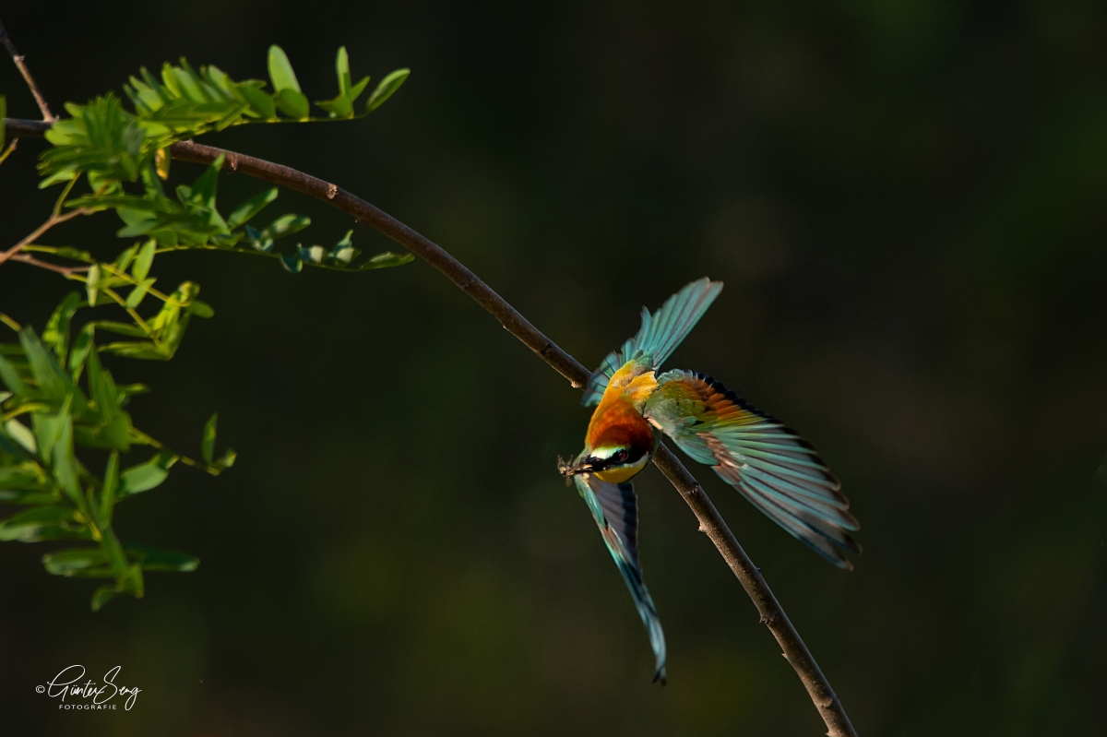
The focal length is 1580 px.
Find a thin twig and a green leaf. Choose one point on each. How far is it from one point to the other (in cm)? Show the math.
Thin twig: pixel (46, 265), depth ≈ 85.1 cm
Green leaf: pixel (66, 464), depth ≈ 80.0 cm
Offset across the image ≈ 10.8 cm
Depth offset = 85.1 − 80.0 = 5.1 cm
Distance = √(offset across the image² + depth offset²) = √(10.8² + 5.1²) = 11.9 cm
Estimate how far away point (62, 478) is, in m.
0.804
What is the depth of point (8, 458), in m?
0.819
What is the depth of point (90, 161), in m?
0.866
